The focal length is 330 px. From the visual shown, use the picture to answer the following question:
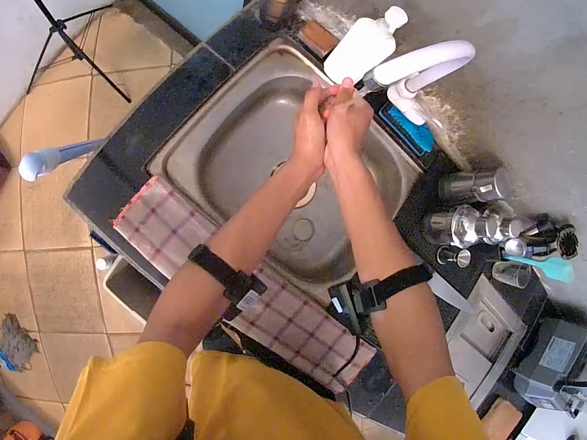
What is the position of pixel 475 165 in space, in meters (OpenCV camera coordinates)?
(0.412, -0.120, 0.655)

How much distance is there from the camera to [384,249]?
36.7 cm

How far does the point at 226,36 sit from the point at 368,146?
390mm

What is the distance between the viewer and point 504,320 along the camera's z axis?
2.591ft

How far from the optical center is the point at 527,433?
2.439ft

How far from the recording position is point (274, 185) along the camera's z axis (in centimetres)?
39.3

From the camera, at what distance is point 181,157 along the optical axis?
22.76 inches

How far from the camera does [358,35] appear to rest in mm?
491

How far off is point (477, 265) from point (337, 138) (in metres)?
0.57

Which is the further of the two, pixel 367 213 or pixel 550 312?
pixel 550 312

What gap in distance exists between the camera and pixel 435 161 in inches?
28.22

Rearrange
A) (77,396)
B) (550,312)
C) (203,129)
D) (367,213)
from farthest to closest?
(550,312), (203,129), (367,213), (77,396)

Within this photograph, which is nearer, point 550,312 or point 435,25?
point 435,25

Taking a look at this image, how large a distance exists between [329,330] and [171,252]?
1.127 feet

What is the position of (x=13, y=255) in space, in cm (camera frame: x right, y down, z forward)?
(-144.1, 20.5, 121.9)

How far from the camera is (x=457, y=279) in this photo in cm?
71.9

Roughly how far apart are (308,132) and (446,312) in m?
0.59

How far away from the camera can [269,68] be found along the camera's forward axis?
61.6cm

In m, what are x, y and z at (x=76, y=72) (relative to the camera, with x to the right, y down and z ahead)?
(-1.036, -0.679, 1.188)

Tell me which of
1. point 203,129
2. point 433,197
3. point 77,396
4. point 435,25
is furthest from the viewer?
point 433,197

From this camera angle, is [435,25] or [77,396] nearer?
[77,396]

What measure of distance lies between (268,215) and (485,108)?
435 mm

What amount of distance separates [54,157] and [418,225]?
68.3cm
